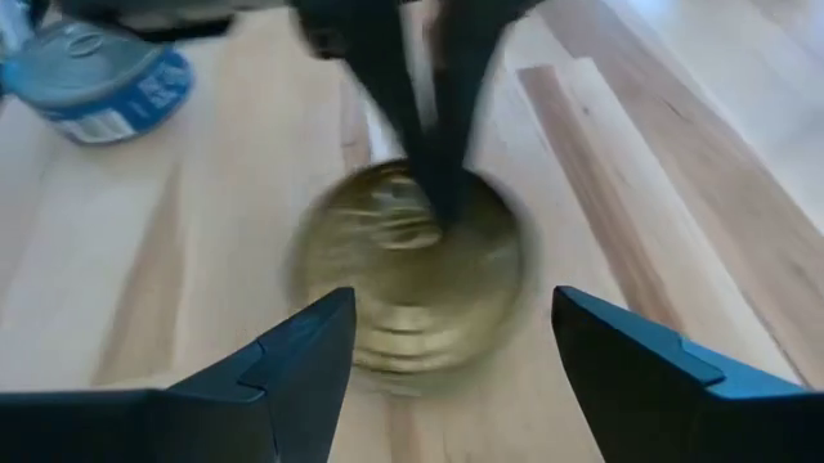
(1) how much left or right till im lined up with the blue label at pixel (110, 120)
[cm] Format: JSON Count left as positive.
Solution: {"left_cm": 18}
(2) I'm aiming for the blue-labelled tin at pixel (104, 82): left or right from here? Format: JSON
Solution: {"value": "left"}
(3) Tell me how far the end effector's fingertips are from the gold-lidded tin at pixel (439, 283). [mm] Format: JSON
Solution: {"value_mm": 41}
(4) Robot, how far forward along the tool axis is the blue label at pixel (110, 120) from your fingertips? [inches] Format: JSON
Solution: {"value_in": 5}
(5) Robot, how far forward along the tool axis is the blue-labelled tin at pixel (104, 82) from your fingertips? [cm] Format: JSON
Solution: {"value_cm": 13}
